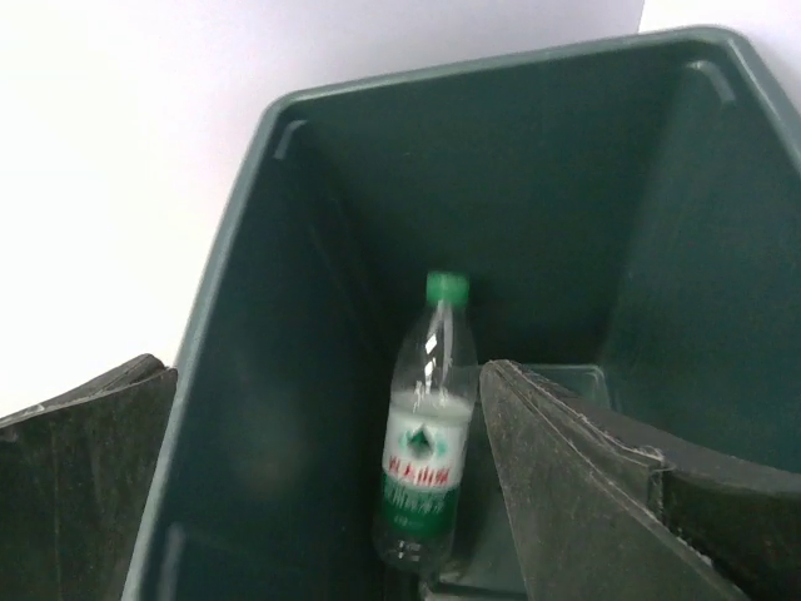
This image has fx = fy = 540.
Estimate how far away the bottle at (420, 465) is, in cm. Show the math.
Physical size ~ 21.6 cm
Edges: (404, 570), (452, 275)
Size in the image = sqrt((452 - 404)**2 + (570 - 275)**2) = 299 px
Depth = focal length * physical size / size in the image = 540 * 21.6 / 299 = 39.0 cm
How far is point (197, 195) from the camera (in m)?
0.477
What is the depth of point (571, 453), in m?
0.093
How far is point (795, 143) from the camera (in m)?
0.226
